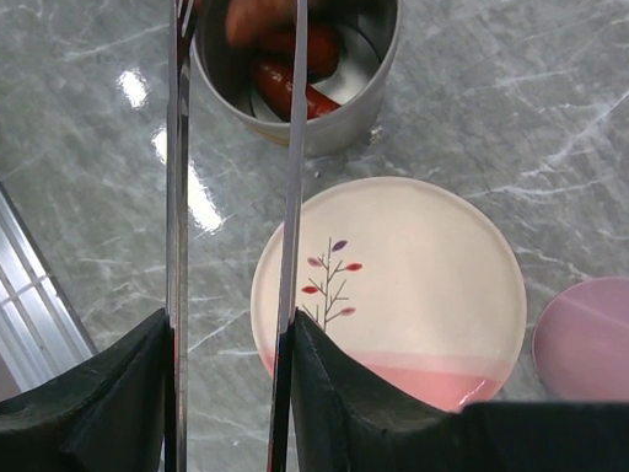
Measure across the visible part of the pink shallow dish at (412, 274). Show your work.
Real size ≈ 19.4 cm
Opposite edges: (302, 213), (520, 349)
Size in the image = sqrt((520 - 302)^2 + (349 - 213)^2) = 257 px
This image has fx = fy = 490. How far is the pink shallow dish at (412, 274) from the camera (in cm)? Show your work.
Depth = focal length * real size / size in the image = 490 * 19.4 / 257 = 37.0 cm
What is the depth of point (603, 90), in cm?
34.3
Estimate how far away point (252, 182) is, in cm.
40.4
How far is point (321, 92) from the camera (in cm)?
38.3
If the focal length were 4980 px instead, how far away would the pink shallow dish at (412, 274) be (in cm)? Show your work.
Depth = focal length * real size / size in the image = 4980 * 19.4 / 257 = 375.9 cm
